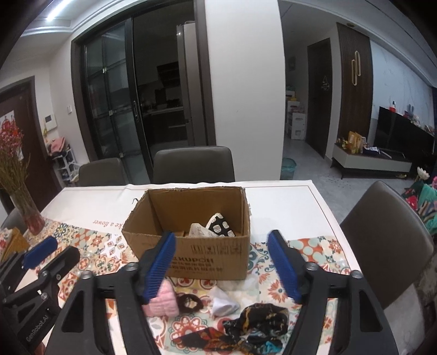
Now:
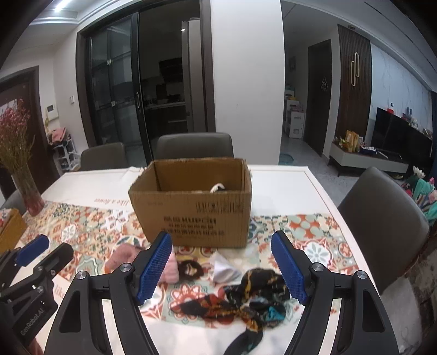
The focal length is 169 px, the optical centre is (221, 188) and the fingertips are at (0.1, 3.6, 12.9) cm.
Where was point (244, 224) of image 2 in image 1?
[243, 262]
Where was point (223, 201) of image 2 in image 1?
[219, 245]
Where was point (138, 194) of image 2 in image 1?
[131, 235]
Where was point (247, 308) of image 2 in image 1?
[245, 343]
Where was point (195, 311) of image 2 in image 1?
[195, 344]
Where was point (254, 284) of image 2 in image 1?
[252, 320]
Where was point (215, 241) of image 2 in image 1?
[214, 275]
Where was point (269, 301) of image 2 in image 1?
[266, 335]
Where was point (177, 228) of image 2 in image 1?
[174, 264]
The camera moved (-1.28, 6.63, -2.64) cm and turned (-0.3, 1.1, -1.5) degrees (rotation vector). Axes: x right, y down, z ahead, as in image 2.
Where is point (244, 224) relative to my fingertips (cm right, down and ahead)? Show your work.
Same point in image 1: (243, 262)
Lens distortion: too large to triangulate
Depth by eye: about 31.0 cm
Right of the camera: about 4.4 cm
Down from the camera: about 6.8 cm
From the fingertips = (right, down, depth) - fingertips = (4.4, 6.8, 31.0) - (0.1, 3.6, 12.9) = (4.3, 3.2, 18.1) cm
Would the fingertips close on that exact spot? no
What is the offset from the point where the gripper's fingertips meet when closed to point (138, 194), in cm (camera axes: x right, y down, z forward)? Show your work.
Same point in image 1: (131, 235)
Lens distortion: too large to triangulate
Depth by eye: about 28.6 cm
Right of the camera: about -15.4 cm
Down from the camera: about 1.2 cm
From the fingertips = (right, down, depth) - fingertips = (-15.4, 1.2, 28.6) - (0.1, 3.6, 12.9) = (-15.5, -2.4, 15.7) cm
Would the fingertips close on that exact spot? no
